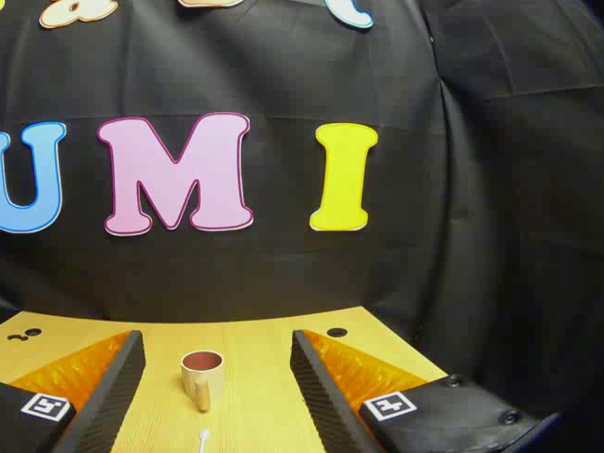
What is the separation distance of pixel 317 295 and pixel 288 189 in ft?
1.146

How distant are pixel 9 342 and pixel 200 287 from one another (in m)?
0.573

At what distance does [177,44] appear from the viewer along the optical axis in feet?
1.725

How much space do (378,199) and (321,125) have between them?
266 millimetres

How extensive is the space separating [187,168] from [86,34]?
487mm

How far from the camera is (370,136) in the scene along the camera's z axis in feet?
2.379

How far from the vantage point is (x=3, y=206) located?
0.450m

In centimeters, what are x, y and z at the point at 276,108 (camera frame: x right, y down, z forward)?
(-4.7, -30.5, 63.9)

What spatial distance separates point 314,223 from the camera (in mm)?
743

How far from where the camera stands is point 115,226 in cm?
58.4

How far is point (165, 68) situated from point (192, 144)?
0.217 metres

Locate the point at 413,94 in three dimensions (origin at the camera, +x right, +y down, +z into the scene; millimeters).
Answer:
(346, -401, 738)

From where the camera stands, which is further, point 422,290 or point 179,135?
point 422,290

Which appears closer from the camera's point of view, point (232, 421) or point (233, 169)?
point (232, 421)

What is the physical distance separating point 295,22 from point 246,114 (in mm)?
320

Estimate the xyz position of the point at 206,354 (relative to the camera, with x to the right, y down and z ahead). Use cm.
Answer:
(-15.6, 27.0, 48.1)

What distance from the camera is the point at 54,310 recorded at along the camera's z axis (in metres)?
0.622

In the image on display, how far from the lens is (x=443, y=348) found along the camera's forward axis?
85.7 cm

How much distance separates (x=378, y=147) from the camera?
29.19 inches

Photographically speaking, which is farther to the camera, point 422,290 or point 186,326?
point 422,290

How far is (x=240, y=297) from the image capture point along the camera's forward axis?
0.753 metres
